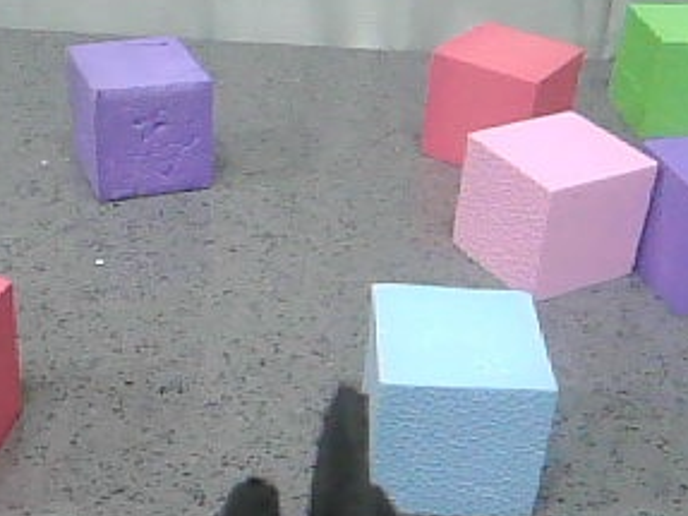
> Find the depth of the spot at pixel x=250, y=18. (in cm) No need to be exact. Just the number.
78
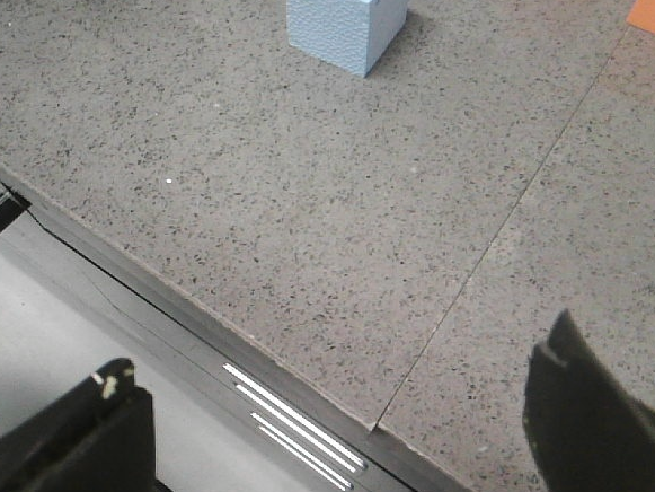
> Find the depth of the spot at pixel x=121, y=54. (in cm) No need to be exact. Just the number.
38
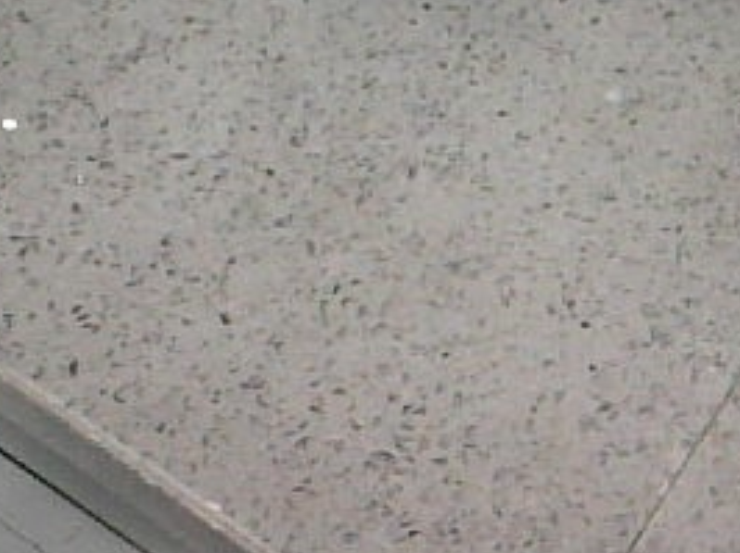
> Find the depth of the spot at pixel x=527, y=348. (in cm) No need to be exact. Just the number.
31
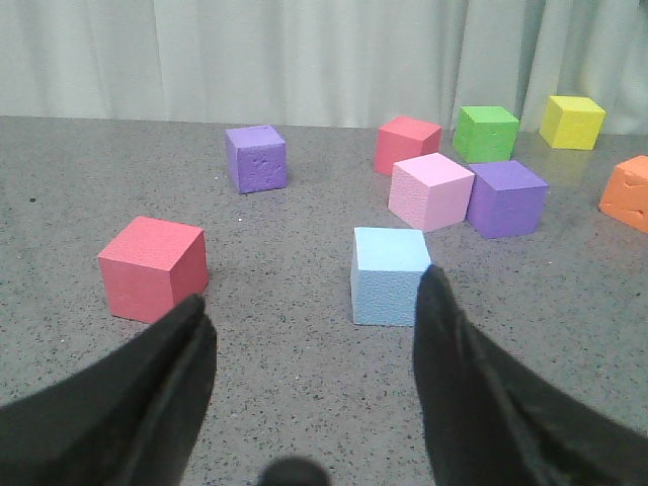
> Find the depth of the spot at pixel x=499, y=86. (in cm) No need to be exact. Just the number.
75
